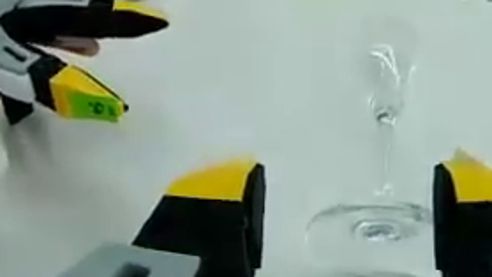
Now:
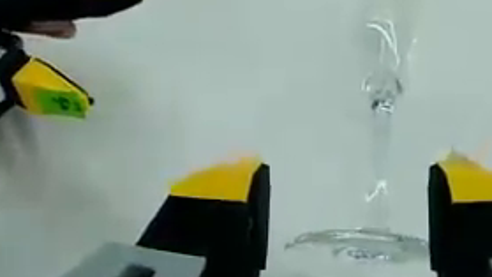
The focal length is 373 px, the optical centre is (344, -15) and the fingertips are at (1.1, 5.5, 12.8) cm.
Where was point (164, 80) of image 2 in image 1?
[181, 98]
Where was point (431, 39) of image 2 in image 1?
[427, 70]
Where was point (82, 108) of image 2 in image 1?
[115, 113]
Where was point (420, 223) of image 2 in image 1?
[425, 221]
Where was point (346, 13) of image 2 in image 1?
[346, 46]
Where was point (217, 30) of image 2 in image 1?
[229, 58]
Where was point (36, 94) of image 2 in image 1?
[71, 97]
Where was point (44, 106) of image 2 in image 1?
[77, 110]
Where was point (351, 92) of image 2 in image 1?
[353, 113]
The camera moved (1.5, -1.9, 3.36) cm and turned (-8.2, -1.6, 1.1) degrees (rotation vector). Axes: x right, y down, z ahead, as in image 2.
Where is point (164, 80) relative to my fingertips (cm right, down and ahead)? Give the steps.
Match in image 1: (181, 98)
Lens distortion: too large to triangulate
Depth by eye ≈ 27.5 cm
Right of the camera ≈ -14.8 cm
Down from the camera ≈ 7.8 cm
From the fingertips = (right, down, depth) − fingertips = (-14.8, 7.8, 27.5) − (1.1, 5.5, 12.8) = (-15.9, 2.3, 14.7) cm
Between the fingers? no
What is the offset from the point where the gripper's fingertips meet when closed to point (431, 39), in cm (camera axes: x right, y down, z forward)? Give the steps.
Match in image 1: (427, 70)
Lens distortion: too large to triangulate
Depth by eye ≈ 32.2 cm
Right of the camera ≈ 7.6 cm
Down from the camera ≈ 4.8 cm
From the fingertips = (right, down, depth) − fingertips = (7.6, 4.8, 32.2) − (1.1, 5.5, 12.8) = (6.5, -0.7, 19.4) cm
Between the fingers? no
